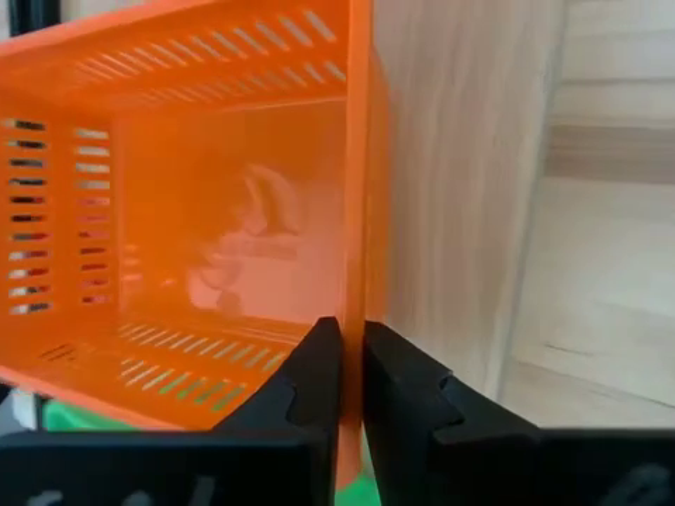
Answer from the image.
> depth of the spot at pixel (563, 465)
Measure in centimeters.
3.8 cm
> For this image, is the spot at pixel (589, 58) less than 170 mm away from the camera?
no
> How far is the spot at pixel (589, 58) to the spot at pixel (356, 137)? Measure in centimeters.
21.6 cm
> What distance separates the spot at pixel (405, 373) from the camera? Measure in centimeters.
7.7 cm
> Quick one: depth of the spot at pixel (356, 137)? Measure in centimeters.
9.4 cm
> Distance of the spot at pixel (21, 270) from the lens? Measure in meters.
0.181 m
